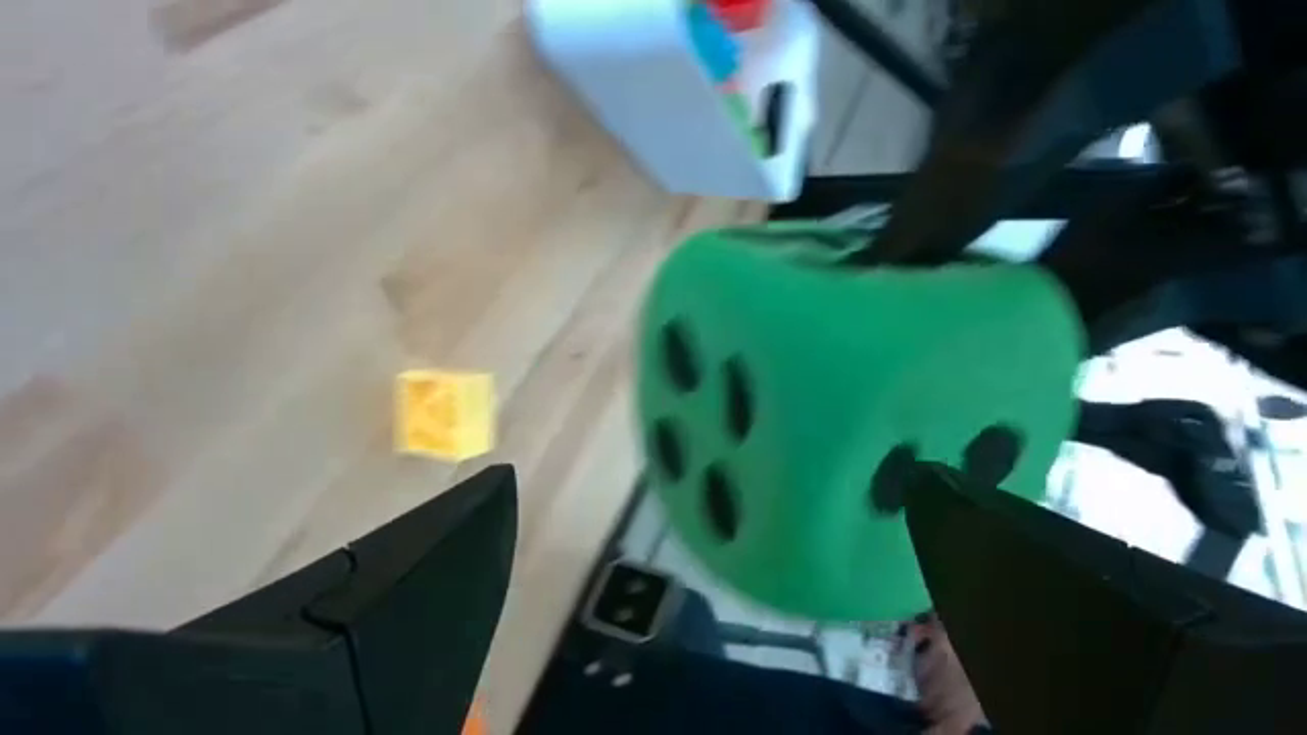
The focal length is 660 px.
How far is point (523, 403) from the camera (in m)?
0.331
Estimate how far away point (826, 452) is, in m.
0.119
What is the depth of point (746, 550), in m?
0.138
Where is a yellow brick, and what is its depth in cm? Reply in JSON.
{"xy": [442, 399], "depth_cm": 25.4}
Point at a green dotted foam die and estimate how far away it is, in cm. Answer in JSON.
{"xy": [828, 370], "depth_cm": 11.8}
